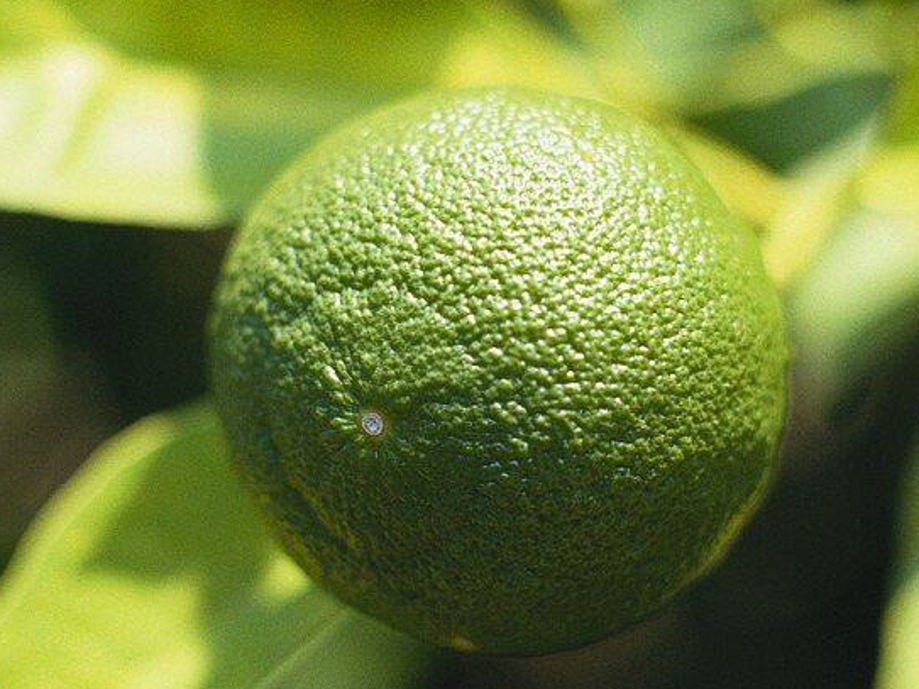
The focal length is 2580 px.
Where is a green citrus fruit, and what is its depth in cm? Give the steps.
Position in the image: (501, 369)
Edges: (251, 219), (747, 515)
Apparent size = sqrt((747 - 251)^2 + (515 - 219)^2) = 578 px
Actual size: about 5.3 cm
Depth = focal length * actual size / apparent size = 2580 * 5.3 / 578 = 23.7 cm
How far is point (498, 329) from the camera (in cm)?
23.4
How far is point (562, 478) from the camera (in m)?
0.232
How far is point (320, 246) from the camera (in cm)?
23.8
